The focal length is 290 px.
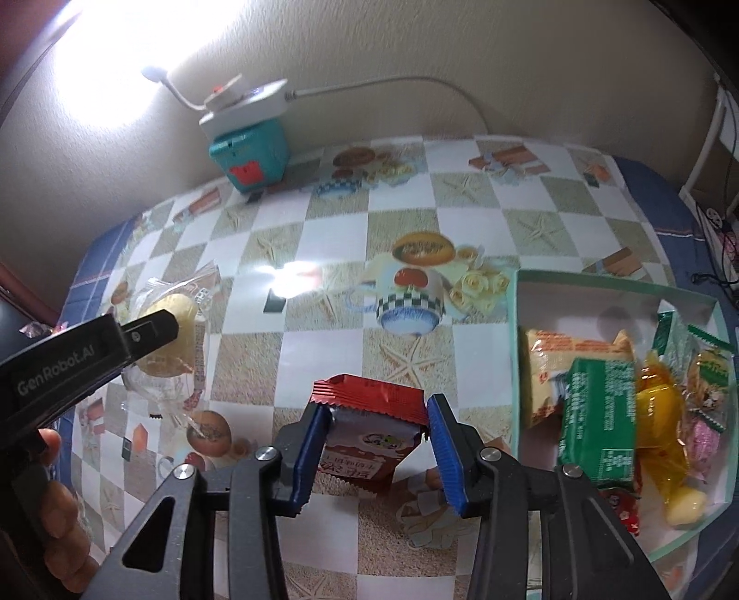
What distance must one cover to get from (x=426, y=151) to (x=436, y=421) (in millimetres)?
319

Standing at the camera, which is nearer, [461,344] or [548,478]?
[548,478]

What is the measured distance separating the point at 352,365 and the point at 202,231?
0.280 metres

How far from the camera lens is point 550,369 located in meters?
0.150

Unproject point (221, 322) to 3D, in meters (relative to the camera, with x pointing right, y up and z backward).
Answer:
(-0.144, 0.002, -0.241)

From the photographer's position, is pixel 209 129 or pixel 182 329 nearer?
pixel 182 329

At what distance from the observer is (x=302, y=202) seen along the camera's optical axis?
293 millimetres

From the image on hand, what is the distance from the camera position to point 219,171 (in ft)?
1.161

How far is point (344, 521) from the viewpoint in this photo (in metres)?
0.159

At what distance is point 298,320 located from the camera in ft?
0.750

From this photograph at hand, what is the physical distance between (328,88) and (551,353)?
1.067ft

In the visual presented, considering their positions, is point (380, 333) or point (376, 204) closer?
point (380, 333)

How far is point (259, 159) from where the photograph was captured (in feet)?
0.918

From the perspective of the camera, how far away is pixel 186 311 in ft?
0.467

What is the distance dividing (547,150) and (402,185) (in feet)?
0.699

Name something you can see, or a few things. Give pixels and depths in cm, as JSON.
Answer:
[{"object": "orange packet", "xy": [546, 368], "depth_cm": 15.2}, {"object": "red milk-candy packet", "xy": [370, 425], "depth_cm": 11.7}, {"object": "bun", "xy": [175, 346], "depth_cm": 13.3}, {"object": "green tray", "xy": [614, 282], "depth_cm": 17.0}, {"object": "green packet", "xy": [598, 411], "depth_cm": 10.8}]

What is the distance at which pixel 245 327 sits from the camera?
23.4cm

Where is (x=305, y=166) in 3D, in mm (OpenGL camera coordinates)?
(-91, 211, -327)
